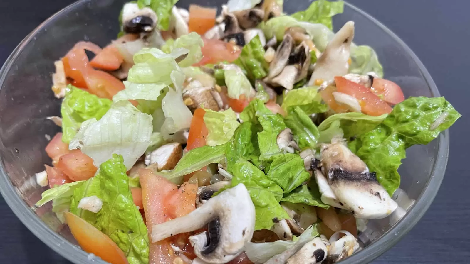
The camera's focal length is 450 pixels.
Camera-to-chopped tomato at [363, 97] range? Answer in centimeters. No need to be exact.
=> approx. 25 centimetres
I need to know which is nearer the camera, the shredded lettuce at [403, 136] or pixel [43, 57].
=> the shredded lettuce at [403, 136]
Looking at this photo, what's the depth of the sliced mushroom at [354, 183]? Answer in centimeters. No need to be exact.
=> approx. 22 centimetres
